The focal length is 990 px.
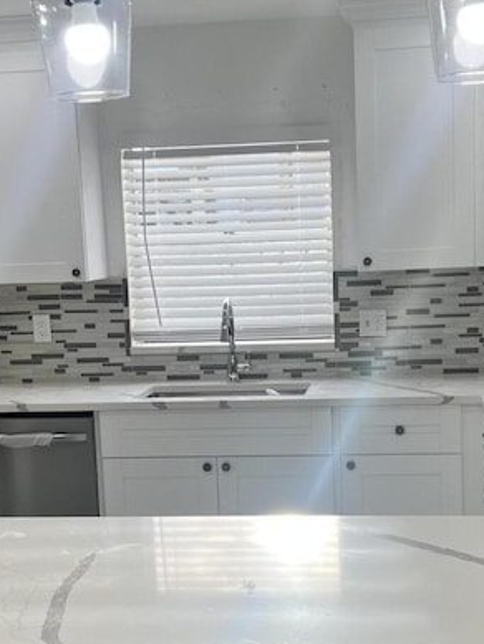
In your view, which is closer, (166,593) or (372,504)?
(166,593)

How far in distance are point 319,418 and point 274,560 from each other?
1994mm

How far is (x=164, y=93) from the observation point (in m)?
4.10

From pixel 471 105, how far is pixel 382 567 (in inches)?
99.6

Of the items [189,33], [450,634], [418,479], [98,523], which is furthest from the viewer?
[189,33]

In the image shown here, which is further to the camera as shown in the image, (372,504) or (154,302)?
(154,302)

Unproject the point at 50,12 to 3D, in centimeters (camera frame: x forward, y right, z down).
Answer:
(145, -27, -43)

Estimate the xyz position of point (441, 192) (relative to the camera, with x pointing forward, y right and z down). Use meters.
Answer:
(3.67, 0.74, -0.47)

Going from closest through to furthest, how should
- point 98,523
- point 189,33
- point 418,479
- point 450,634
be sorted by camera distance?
point 450,634
point 98,523
point 418,479
point 189,33

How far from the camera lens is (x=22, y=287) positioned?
4.23m

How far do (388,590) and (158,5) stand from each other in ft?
9.29

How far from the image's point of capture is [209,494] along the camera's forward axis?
3.56 m

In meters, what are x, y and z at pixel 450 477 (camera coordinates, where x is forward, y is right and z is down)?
(3.43, 0.73, 0.55)

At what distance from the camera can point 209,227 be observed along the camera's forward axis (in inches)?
162

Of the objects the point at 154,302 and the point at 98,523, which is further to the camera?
the point at 154,302

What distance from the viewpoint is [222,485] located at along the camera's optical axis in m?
3.54

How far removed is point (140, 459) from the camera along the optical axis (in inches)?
141

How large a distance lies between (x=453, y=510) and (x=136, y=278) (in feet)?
5.36

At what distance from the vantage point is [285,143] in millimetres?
4039

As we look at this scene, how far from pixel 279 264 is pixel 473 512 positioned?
1.33m

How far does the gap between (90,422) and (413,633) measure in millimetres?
2513

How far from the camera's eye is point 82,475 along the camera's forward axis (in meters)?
3.62

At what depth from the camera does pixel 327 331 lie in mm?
4091
